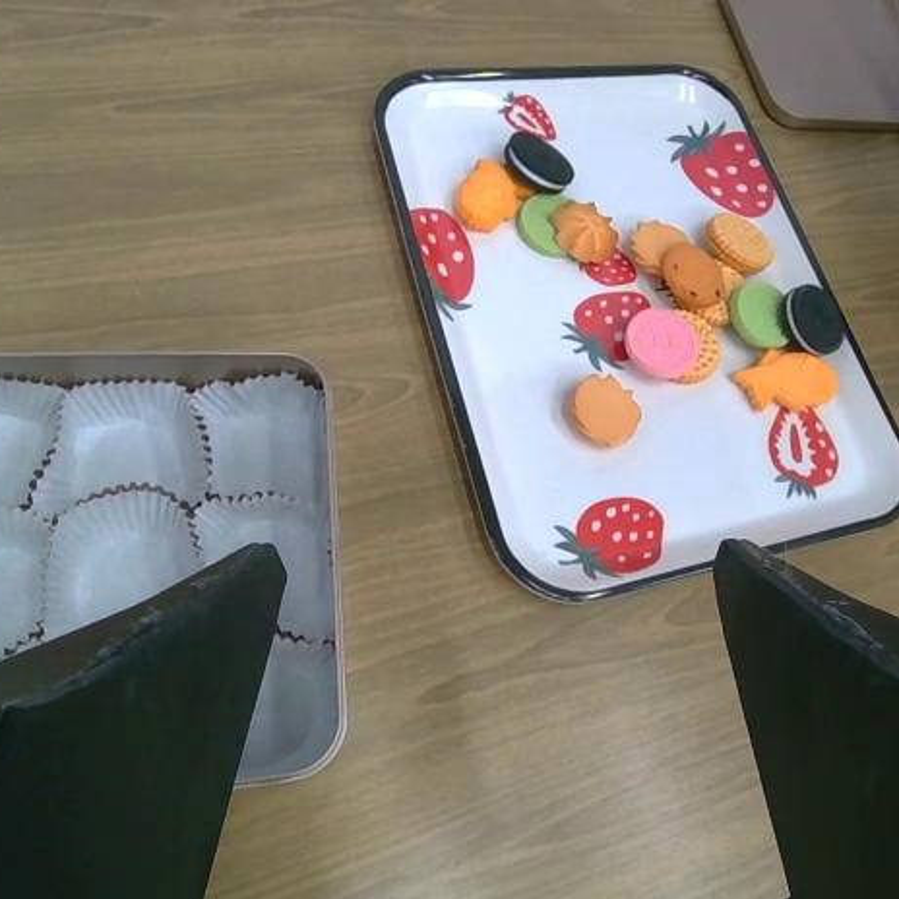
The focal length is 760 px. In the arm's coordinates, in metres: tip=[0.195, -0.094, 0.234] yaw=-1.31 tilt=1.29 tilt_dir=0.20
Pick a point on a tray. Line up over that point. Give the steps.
Tray: pixel (698, 475)
Going straight down, the gripper lands at: (402, 697)
Offset right in the image: about 0.162 m
Offset up in the image: about 0.125 m
Image right, in the arm's axes = (cos(yaw), sin(yaw)) = (cos(-1.31), sin(-1.31)) = (0.258, -0.966)
Image up, in the arm's axes = (-sin(yaw), cos(yaw)) = (0.966, 0.258)
Move = offset right * image right + offset up * image up = 0.162 * (0.258, -0.966) + 0.125 * (0.966, 0.258) = (0.163, -0.124) m
Target = tip + move = (0.195, -0.094) + (0.163, -0.124) = (0.358, -0.218) m
Length of the move = sqrt(0.163^2 + (-0.124)^2) = 0.205 m
Lined up to begin with (within 0.02 m)? 0.205 >= 0.02, so no
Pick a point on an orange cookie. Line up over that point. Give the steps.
Orange cookie: pixel (737, 241)
Going straight down, the gripper lands at: (402, 697)
Offset right in the image: about 0.198 m
Offset up in the image: about 0.283 m
Image right, in the arm's axes = (cos(yaw), sin(yaw)) = (cos(-1.31), sin(-1.31)) = (0.258, -0.966)
Image up, in the arm's axes = (-sin(yaw), cos(yaw)) = (0.966, 0.258)
Move = offset right * image right + offset up * image up = 0.198 * (0.258, -0.966) + 0.283 * (0.966, 0.258) = (0.324, -0.118) m
Target = tip + move = (0.195, -0.094) + (0.324, -0.118) = (0.519, -0.212) m
Length of the move = sqrt(0.324^2 + (-0.118)^2) = 0.345 m
Lined up to begin with (within 0.02 m)? 0.345 >= 0.02, so no
